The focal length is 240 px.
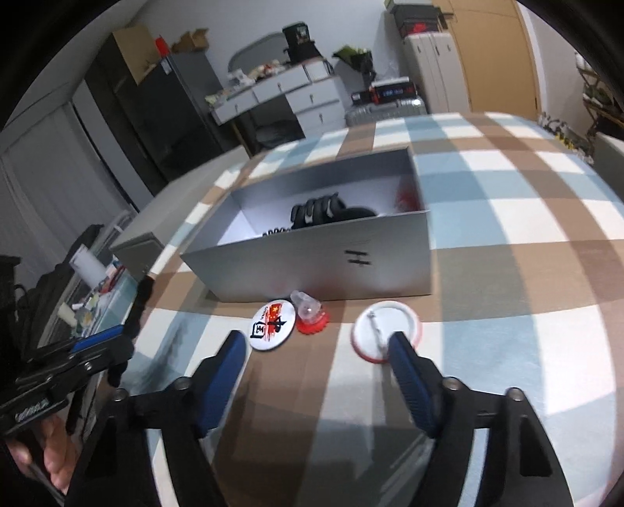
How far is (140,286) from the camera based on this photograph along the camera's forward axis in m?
0.14

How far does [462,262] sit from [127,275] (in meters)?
0.95

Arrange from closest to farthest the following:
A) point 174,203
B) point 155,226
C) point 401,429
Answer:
1. point 401,429
2. point 155,226
3. point 174,203

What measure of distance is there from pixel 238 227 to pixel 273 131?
1.82m

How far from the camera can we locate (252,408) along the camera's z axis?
131mm

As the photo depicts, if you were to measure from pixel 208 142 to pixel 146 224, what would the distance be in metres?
1.57

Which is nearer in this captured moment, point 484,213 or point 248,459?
point 248,459

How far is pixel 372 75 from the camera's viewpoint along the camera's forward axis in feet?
4.12

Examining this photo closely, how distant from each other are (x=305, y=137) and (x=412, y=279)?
5.565 feet

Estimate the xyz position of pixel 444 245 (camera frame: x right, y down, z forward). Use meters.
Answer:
(0.095, -0.020, 0.165)

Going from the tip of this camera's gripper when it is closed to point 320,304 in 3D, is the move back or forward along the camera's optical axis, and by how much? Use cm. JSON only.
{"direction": "forward", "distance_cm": 2.5}

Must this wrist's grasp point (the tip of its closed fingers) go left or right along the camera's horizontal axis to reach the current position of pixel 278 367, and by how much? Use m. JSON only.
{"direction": "left", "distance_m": 0.027}

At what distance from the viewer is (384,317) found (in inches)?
5.56

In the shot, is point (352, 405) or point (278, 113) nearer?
point (352, 405)

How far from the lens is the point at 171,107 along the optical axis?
4.439 ft

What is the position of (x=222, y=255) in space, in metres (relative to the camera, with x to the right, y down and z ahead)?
(-0.066, -0.011, 0.156)

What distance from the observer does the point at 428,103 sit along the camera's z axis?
1088 mm

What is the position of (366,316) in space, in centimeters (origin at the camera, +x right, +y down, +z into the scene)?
(2.9, 2.8, 14.6)

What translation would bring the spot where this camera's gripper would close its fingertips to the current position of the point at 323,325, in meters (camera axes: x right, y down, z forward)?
(0.002, -0.001, 0.025)

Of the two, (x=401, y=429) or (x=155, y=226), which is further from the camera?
(x=155, y=226)

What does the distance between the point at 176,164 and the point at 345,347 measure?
2.44 metres

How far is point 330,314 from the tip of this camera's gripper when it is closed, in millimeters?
34

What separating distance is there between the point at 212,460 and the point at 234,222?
8.49 inches

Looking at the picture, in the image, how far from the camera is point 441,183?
0.22m

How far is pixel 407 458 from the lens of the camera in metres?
0.08

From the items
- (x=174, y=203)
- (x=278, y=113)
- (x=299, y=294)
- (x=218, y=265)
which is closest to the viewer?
(x=299, y=294)

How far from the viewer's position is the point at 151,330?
9.01 inches
